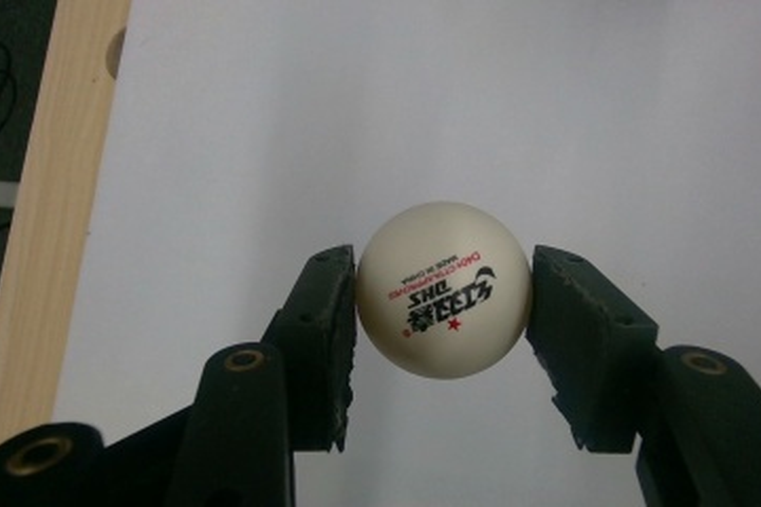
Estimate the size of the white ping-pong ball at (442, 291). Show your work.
Actual size ≈ 3.2 cm
Edges: (442, 203), (442, 377)
Size in pixels = 377 - 203 = 174 px
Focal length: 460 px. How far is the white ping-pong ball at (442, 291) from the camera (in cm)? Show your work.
Distance from the camera = focal length * actual size / size in pixels = 460 * 3.2 / 174 = 8.5 cm
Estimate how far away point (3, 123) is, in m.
1.277
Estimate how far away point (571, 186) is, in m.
0.268
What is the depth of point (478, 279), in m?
0.079
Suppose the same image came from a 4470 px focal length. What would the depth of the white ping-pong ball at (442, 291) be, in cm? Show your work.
Distance from the camera = focal length * actual size / size in pixels = 4470 * 3.2 / 174 = 82.2 cm
